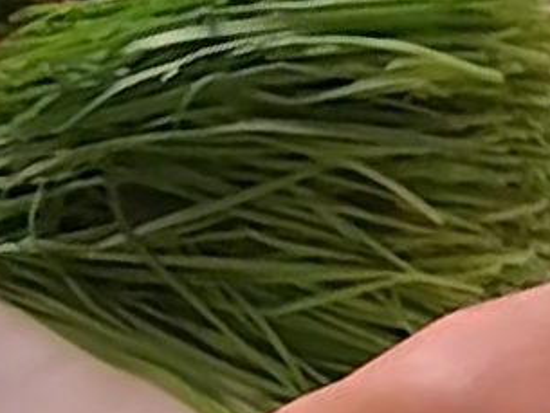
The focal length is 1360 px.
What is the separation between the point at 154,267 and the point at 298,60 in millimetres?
103

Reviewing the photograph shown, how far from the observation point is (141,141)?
21.23 inches

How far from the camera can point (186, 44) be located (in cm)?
53.9

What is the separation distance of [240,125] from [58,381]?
0.127 meters

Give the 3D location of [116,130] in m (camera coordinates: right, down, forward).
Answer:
(-0.064, -0.031, 0.549)

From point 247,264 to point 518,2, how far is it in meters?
0.142

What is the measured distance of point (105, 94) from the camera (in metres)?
0.555

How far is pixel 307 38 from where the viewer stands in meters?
0.503

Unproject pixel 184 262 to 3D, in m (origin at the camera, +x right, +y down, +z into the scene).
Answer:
(-0.035, 0.022, 0.533)

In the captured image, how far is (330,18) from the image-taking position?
0.497m

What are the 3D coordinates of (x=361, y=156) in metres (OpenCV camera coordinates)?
(0.031, -0.018, 0.495)

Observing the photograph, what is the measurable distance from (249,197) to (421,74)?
8.8cm

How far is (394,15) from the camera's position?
48.6 centimetres

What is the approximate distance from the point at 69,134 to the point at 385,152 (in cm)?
14.4

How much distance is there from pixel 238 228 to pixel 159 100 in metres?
0.061

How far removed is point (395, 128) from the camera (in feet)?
1.591

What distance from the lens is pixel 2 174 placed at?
586mm

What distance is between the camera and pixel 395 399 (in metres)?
0.234
